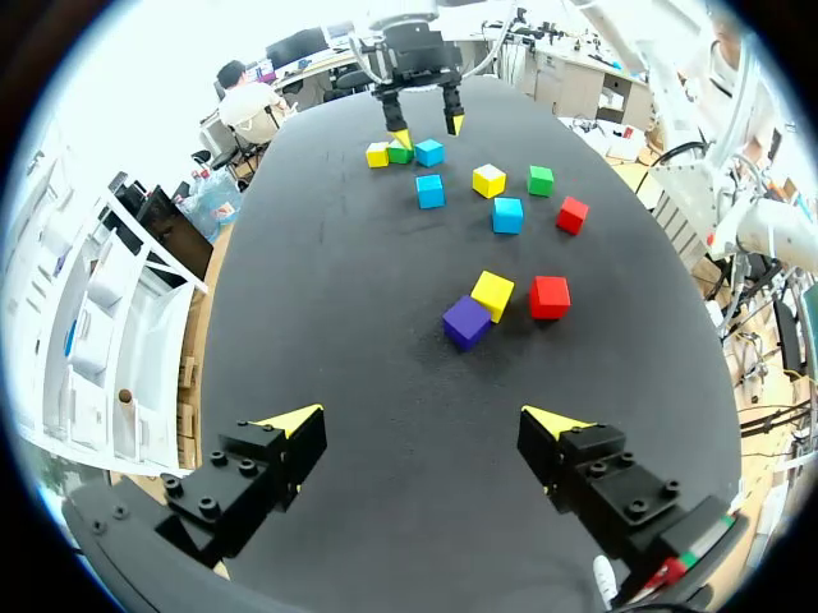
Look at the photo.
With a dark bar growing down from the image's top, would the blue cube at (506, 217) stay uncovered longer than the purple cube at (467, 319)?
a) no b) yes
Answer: a)
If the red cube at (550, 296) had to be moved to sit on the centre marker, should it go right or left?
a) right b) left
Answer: b)
